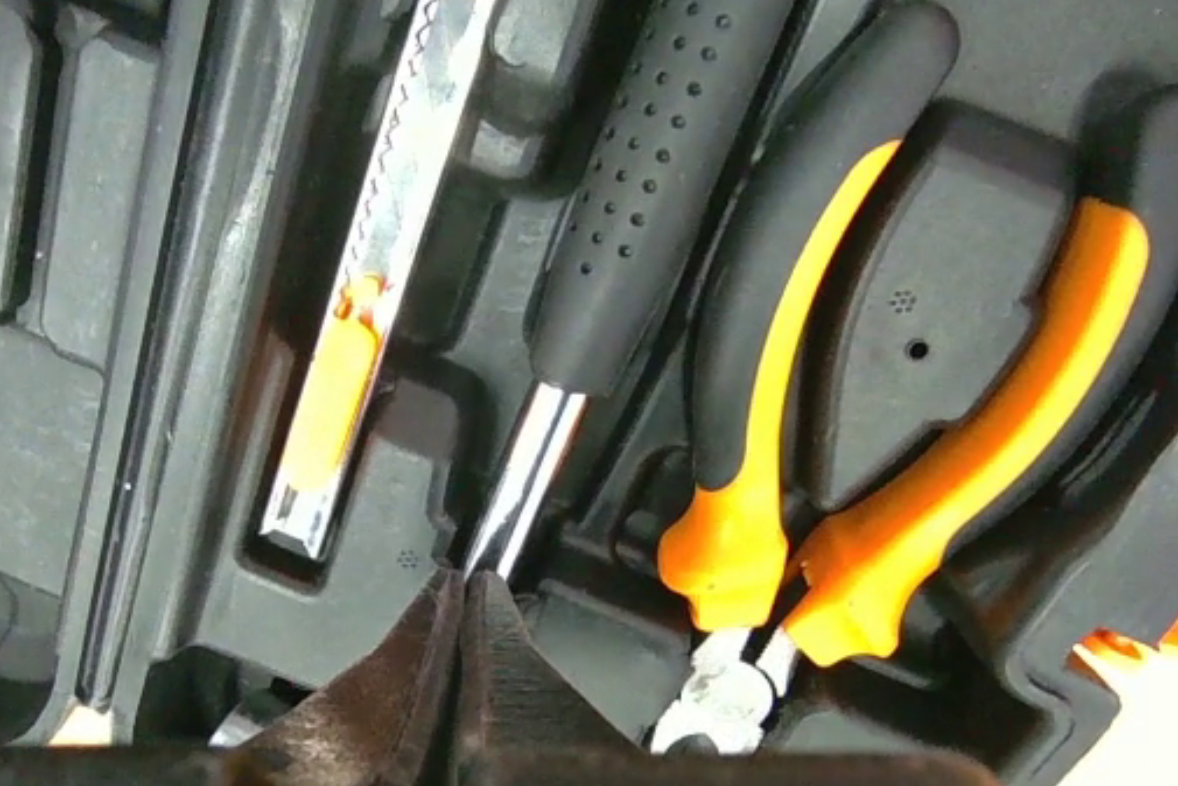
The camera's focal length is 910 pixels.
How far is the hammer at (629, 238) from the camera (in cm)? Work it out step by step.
True size ≈ 1.8 cm
Endpoints: (571, 214), (687, 262)
Apparent size = √((687 - 571)² + (262 - 214)²) = 126 px
Depth = focal length × true size / apparent size = 910 × 1.8 / 126 = 13.0 cm
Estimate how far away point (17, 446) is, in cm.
16.8
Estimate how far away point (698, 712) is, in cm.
15.6
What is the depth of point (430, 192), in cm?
13.0
